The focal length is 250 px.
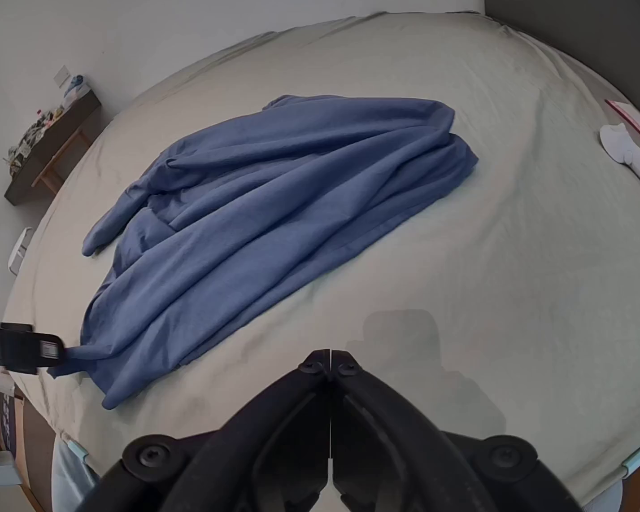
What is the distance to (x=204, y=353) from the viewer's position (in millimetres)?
200

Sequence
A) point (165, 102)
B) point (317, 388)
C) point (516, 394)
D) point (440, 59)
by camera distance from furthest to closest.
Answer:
point (165, 102) → point (440, 59) → point (516, 394) → point (317, 388)

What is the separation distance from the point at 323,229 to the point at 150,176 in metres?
0.285

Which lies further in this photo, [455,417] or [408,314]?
[408,314]

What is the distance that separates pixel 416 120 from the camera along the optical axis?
245mm

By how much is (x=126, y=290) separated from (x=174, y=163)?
0.181 m

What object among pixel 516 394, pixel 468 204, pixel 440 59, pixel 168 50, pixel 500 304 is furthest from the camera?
pixel 168 50

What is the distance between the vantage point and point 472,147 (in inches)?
9.61

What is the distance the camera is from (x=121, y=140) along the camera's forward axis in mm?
630

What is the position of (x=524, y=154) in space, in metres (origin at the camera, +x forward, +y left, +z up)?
(0.221, -0.243, 0.118)

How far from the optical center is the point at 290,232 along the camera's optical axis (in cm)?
21.8

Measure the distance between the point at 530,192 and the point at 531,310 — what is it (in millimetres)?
129

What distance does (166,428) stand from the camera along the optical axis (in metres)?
0.169

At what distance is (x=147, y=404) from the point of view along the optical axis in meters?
0.184

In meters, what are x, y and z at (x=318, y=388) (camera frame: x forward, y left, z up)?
(0.083, 0.001, -0.047)

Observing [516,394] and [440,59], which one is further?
[440,59]

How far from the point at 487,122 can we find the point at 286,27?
118.1cm

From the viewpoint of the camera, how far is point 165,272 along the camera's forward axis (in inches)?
8.44

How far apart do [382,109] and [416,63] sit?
0.952 feet

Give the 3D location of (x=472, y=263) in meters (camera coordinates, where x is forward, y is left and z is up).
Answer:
(0.182, -0.123, -0.007)

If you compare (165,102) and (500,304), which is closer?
(500,304)

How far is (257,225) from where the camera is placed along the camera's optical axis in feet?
0.720

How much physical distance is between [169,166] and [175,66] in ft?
4.252
